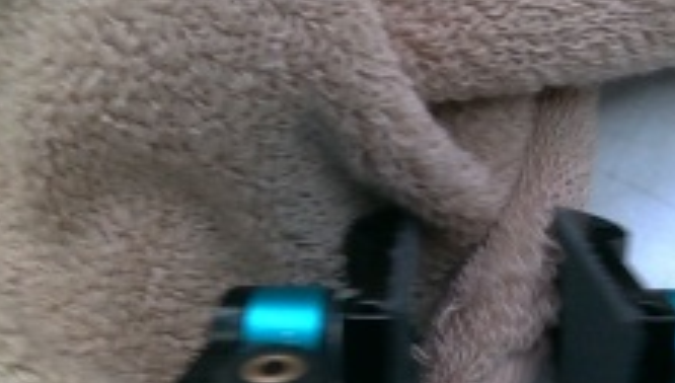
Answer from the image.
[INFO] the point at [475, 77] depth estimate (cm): 10.0
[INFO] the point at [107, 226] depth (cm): 11.2
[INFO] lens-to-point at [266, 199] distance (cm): 10.1
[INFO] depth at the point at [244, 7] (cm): 9.2
